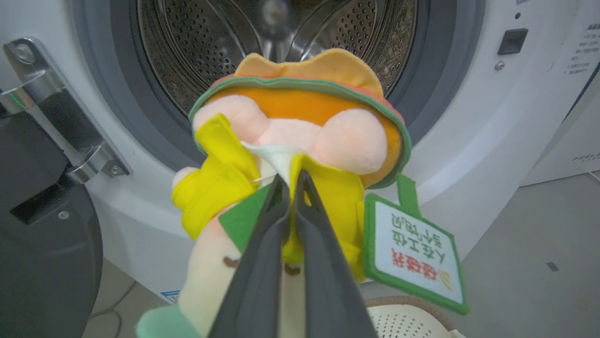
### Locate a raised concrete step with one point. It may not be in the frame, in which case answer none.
none

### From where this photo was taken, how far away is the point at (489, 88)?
roughly 0.231 metres

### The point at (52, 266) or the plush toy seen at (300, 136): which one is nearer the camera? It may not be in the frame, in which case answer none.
the plush toy seen at (300, 136)

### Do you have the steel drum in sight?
yes

